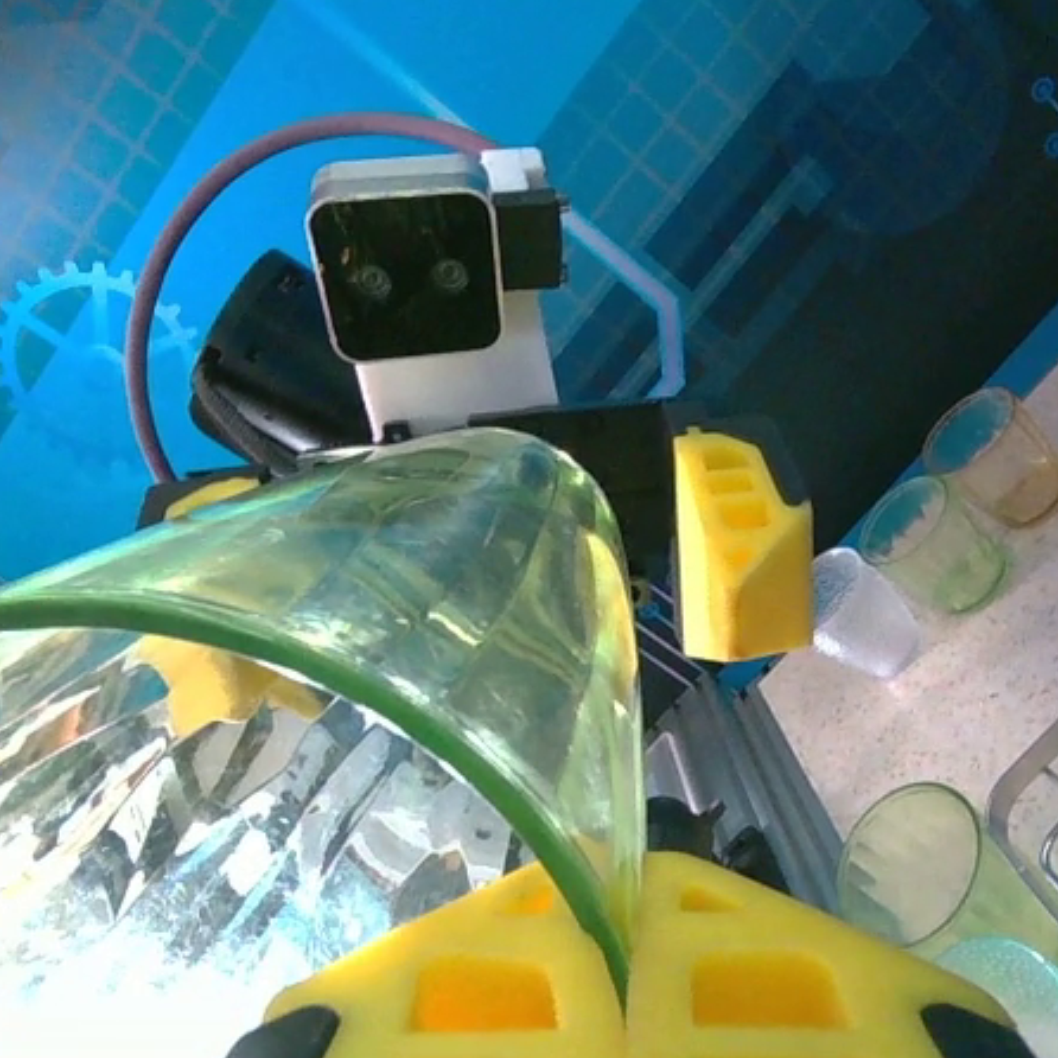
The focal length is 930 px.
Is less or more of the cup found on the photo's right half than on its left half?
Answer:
more
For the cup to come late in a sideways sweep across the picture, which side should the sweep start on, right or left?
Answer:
left
